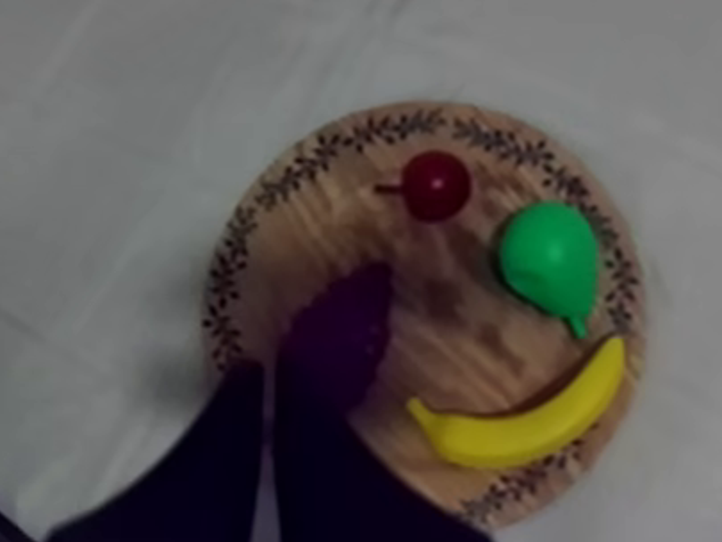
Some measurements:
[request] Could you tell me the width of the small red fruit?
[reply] Around 46 mm
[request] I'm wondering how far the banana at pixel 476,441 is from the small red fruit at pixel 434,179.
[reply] Around 169 mm
